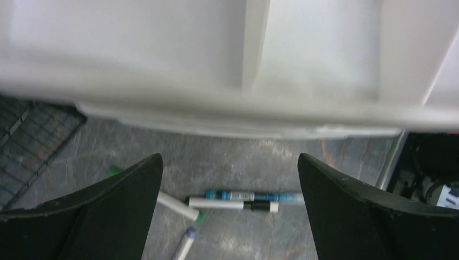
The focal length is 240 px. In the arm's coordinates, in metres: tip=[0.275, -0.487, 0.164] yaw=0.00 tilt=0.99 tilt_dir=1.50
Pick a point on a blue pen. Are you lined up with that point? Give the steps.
Blue pen: at (227, 195)
Going straight down, the gripper lands at: (218, 157)
Offset right in the picture: about 0.010 m
Offset up in the picture: about -0.046 m
Picture right, in the arm's axes = (cos(yaw), sin(yaw)) = (cos(0.00), sin(0.00)) = (1.000, 0.000)
Picture up, in the arm's axes = (-sin(yaw), cos(yaw)) = (0.000, 1.000)
Move = offset right * picture right + offset up * picture up = 0.010 * (1.000, 0.000) + (-0.046) * (0.000, 1.000) = (0.010, -0.046) m
New position = tip + move = (0.275, -0.487) + (0.010, -0.046) = (0.285, -0.533) m
Distance to move = sqrt(0.010^2 + (-0.046)^2) = 0.047 m
Lined up (within 0.02 m)? 0.047 >= 0.02, so no
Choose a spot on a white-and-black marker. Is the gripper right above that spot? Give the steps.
White-and-black marker: at (196, 202)
Going straight down, the gripper lands at: (218, 157)
Offset right in the picture: about -0.027 m
Offset up in the picture: about -0.054 m
Picture right, in the arm's axes = (cos(yaw), sin(yaw)) = (cos(0.00), sin(0.00)) = (1.000, 0.000)
Picture up, in the arm's axes = (-sin(yaw), cos(yaw)) = (0.000, 1.000)
Move = offset right * picture right + offset up * picture up = -0.027 * (1.000, 0.000) + (-0.054) * (0.000, 1.000) = (-0.027, -0.054) m
New position = tip + move = (0.275, -0.487) + (-0.027, -0.054) = (0.248, -0.541) m
Distance to move = sqrt((-0.027)^2 + (-0.054)^2) = 0.060 m
Lined up (within 0.02 m)? 0.060 >= 0.02, so no
